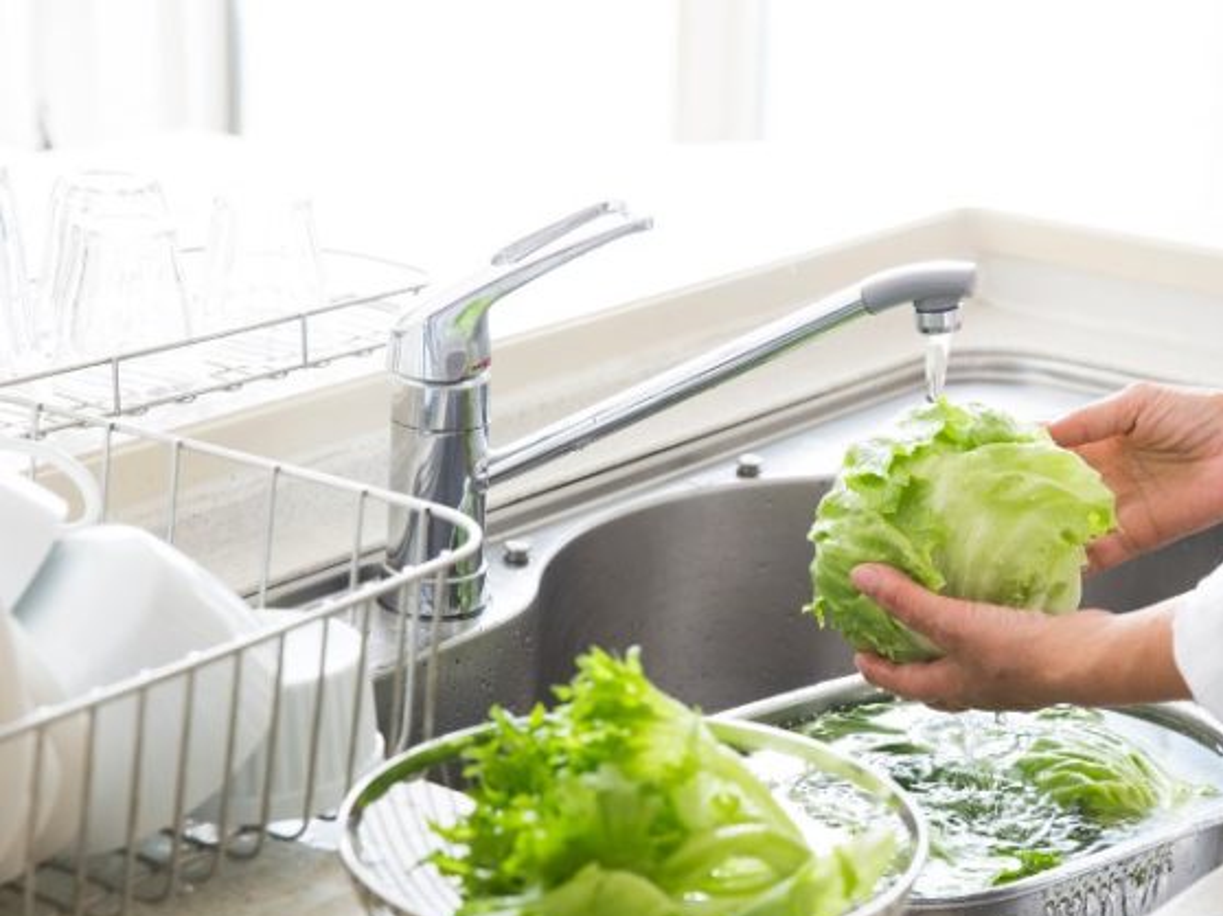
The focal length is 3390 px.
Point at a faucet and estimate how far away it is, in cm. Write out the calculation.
Pixel: (465, 358)
Opposite edges: (391, 454), (965, 261)
Size in the image = √((965 − 391)² + (454 − 261)²) = 606 px
Real size ≈ 29.6 cm
Depth = focal length × real size / size in the image = 3390 × 29.6 / 606 = 165.6 cm
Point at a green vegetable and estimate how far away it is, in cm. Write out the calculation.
Pixel: (638, 829)
Opposite edges: (472, 789), (875, 882)
Size in the image = √((875 − 472)² + (882 − 789)²) = 414 px
Real size ≈ 14.6 cm
Depth = focal length × real size / size in the image = 3390 × 14.6 / 414 = 119.6 cm
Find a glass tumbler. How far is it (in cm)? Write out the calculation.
Pixel: (77, 211)
Opposite edges: (38, 316), (126, 172)
Size in the image = √((126 − 38)² + (316 − 172)²) = 169 px
Real size ≈ 8.8 cm
Depth = focal length × real size / size in the image = 3390 × 8.8 / 169 = 176.5 cm
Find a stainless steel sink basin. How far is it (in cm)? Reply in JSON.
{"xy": [728, 559], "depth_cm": 192.4}
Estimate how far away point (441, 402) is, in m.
1.643
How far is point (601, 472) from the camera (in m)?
1.910
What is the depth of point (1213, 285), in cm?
216.5
